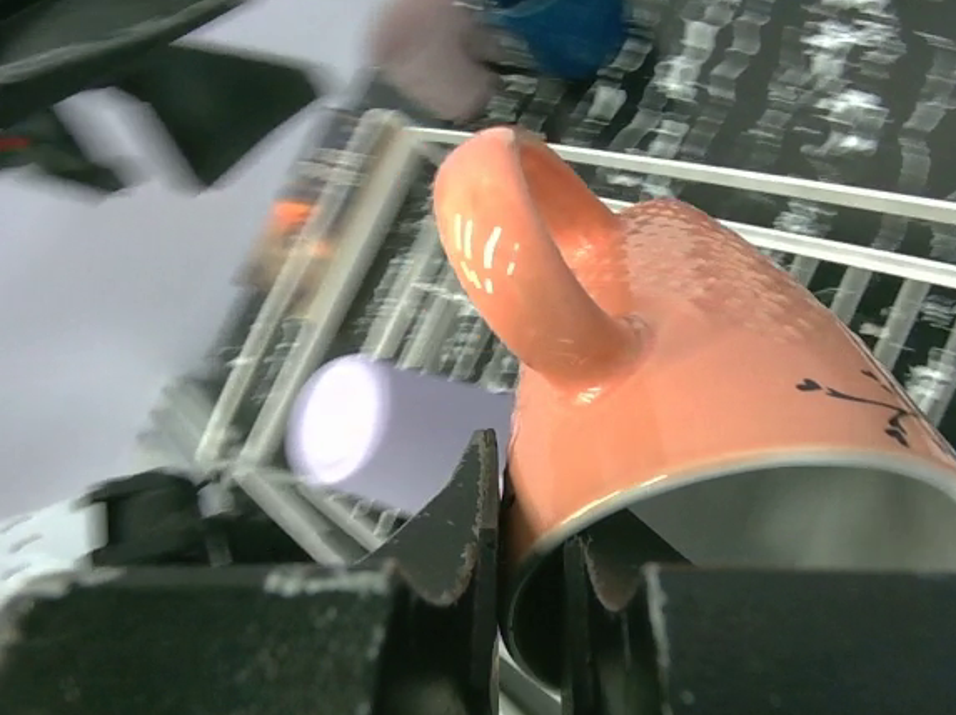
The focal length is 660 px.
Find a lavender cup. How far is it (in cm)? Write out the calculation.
Pixel: (376, 437)
Opposite edges: (379, 507), (415, 370)
Apparent span = sqrt((415 - 379)^2 + (507 - 370)^2) = 142 px
Real span: about 6.5 cm
Distance = focal length * real span / apparent span = 660 * 6.5 / 142 = 30.2 cm
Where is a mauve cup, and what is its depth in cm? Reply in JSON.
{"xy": [426, 54], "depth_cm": 51.8}
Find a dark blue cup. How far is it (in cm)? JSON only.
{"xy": [559, 4], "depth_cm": 45.1}
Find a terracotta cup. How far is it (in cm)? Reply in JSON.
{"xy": [701, 379], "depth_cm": 9.1}
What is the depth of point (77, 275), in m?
0.62
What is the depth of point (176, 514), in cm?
43.8
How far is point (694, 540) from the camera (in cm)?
13.9
